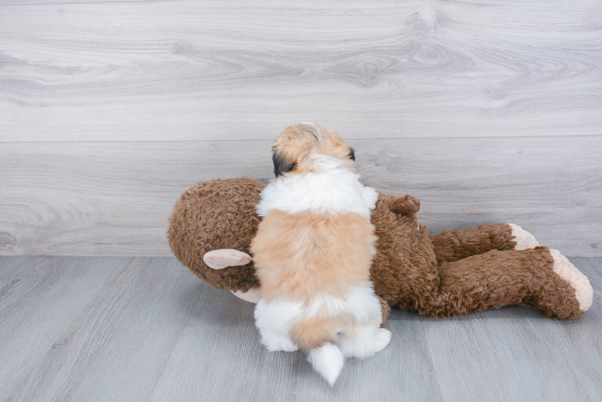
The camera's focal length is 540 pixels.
Question: Can you estimate how wide the havanese puppy seen at column 317, row 253 actually is, in millimetres?
Answer: ~129 mm

Question: What's the biggest dimension of the brown plush toy, in millimetres?
Answer: ~508 mm

Question: What's the distance from my viewpoint to the brown plush toy, in millimetres?
Answer: ~635 mm

Question: What would you say the width of the brown plush toy is, in millimetres?
Answer: ~140 mm

Question: What is the real-world size of the havanese puppy seen at column 317, row 253 at its longest, in millimetres?
Answer: ~282 mm

